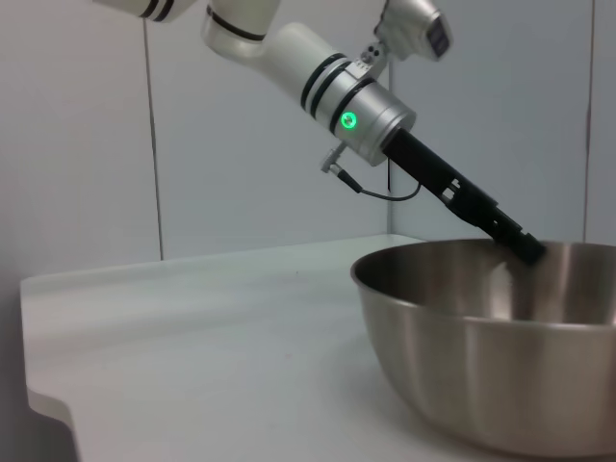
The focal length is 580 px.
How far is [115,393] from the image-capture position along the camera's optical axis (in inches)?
17.33

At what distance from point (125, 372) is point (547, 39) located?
61.0 cm

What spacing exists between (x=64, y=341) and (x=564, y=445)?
43.3 cm

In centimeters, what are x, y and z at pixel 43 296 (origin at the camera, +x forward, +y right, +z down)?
(69.2, -31.8, 7.6)

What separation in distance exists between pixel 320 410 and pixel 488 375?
0.444 feet

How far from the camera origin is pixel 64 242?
79.7 centimetres

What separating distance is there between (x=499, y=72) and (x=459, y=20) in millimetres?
113

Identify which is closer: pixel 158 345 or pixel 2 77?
pixel 158 345

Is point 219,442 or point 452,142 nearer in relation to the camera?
point 219,442

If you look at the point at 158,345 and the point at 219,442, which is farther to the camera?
the point at 158,345

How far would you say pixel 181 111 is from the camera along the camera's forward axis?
84.6 cm

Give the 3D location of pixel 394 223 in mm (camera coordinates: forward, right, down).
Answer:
(1041, 142, -15)

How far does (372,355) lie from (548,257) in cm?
16.3

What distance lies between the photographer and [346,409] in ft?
1.33

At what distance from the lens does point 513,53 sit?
76.7cm

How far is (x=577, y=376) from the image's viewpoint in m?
0.30

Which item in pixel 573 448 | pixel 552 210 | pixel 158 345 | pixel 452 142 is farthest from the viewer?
pixel 452 142

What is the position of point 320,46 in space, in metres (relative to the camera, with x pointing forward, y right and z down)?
(0.525, 0.006, -0.167)

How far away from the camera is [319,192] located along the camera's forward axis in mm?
968

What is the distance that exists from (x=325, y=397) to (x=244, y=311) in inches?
8.60

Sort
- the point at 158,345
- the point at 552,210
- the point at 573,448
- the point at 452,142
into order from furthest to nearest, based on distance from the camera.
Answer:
the point at 452,142
the point at 552,210
the point at 158,345
the point at 573,448

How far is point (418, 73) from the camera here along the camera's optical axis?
3.081 feet

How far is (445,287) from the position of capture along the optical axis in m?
0.48
